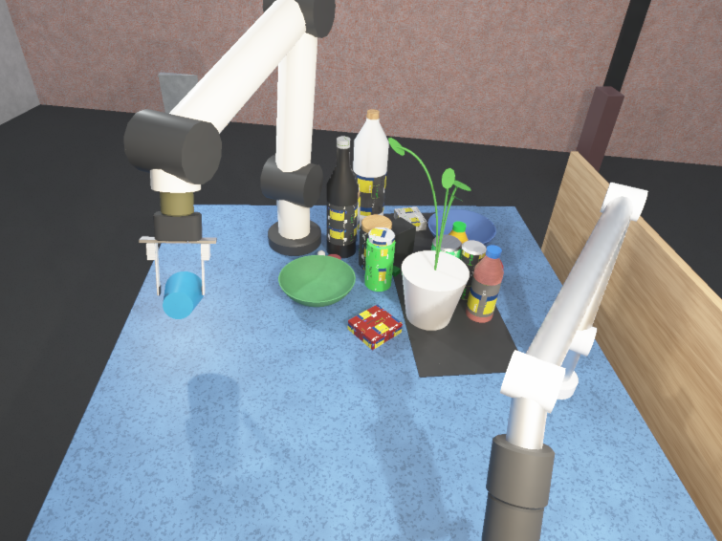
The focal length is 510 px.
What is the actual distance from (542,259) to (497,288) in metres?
0.321

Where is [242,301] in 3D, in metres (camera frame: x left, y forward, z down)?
(0.264, 1.129, 0.069)

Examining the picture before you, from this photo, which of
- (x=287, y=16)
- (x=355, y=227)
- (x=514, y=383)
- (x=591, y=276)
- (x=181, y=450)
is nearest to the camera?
(x=514, y=383)

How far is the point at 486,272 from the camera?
103.0cm

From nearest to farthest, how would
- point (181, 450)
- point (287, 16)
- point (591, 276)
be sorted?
point (591, 276)
point (181, 450)
point (287, 16)

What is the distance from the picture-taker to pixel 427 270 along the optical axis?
103.9 cm

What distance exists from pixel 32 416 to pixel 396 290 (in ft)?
4.602

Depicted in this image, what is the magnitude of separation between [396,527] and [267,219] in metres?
0.898

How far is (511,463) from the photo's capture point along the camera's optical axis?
0.546 m

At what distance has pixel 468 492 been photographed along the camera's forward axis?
79.3 centimetres

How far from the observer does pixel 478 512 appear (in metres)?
0.768

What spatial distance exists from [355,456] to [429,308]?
1.089ft

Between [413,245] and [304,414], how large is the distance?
1.836 ft

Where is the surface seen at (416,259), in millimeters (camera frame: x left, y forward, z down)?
(-117, 1067, -23)

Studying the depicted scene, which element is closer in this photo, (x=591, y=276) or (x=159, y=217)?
(x=591, y=276)

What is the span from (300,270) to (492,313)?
44.4 cm

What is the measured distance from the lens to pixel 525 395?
1.826 ft

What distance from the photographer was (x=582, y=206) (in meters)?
1.376

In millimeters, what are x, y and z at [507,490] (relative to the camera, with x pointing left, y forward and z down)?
(-156, 545, 235)

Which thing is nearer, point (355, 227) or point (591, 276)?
point (591, 276)

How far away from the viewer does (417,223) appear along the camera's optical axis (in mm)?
1372

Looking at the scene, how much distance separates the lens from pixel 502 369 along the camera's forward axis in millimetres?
997

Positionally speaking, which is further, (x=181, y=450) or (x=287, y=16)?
(x=287, y=16)
